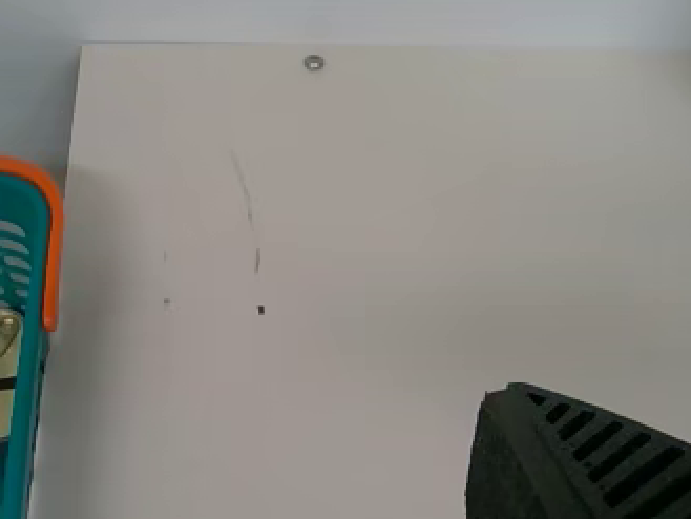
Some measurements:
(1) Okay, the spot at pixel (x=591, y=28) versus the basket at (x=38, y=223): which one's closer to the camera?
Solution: the basket at (x=38, y=223)
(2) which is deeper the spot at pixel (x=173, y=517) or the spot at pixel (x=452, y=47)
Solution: the spot at pixel (x=452, y=47)
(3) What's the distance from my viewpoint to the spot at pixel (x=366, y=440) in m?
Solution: 0.465m
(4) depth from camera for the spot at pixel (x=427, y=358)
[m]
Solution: 0.498m
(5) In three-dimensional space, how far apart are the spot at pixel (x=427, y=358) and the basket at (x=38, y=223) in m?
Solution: 0.240m
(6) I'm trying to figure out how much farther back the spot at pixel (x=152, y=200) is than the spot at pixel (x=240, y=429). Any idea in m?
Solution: 0.075m
